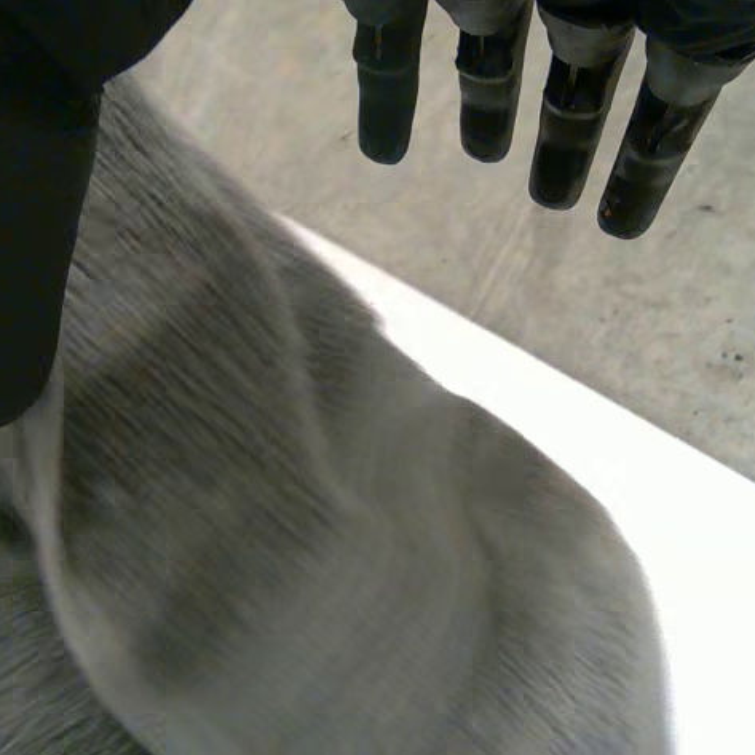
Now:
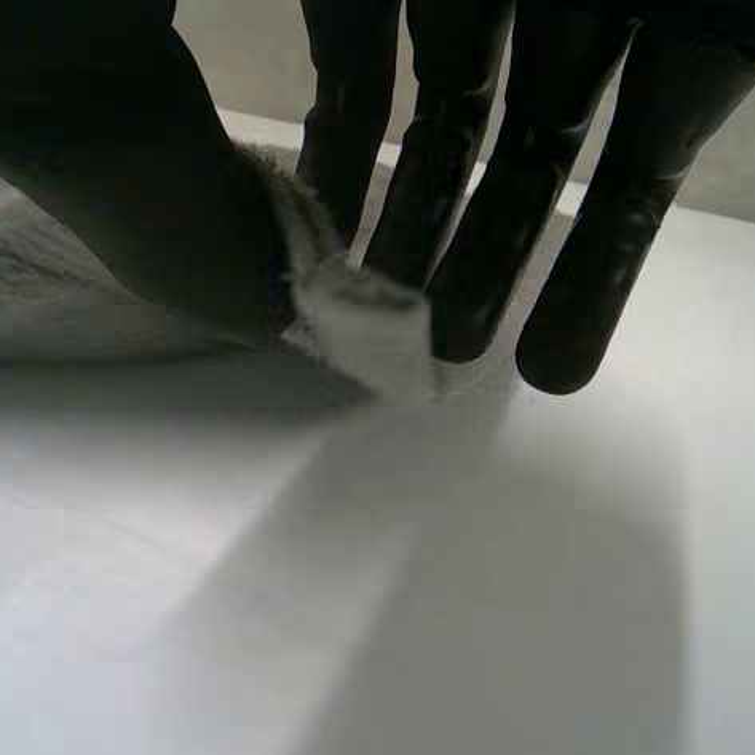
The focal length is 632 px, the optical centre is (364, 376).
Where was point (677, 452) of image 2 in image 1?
out of view
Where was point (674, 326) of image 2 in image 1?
out of view
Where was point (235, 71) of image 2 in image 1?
[389, 229]
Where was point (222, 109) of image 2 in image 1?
[361, 261]
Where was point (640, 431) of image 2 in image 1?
out of view
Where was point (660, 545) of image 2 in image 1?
out of view
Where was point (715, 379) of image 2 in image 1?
out of view
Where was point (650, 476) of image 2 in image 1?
out of view
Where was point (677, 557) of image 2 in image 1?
out of view
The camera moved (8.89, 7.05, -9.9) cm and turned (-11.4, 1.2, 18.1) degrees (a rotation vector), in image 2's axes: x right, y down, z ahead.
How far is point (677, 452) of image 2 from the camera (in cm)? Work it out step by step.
Same point in image 1: out of view, so can't triangulate
Depth by eye ~ 30.5 cm
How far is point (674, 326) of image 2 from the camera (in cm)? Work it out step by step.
Same point in image 1: out of view, so can't triangulate
Depth by eye ~ 38.9 cm
